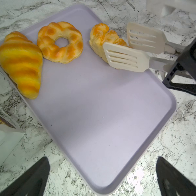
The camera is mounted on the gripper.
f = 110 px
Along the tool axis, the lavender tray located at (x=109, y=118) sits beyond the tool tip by 0.138 m.
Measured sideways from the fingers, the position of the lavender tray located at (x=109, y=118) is 0.020 m to the right.
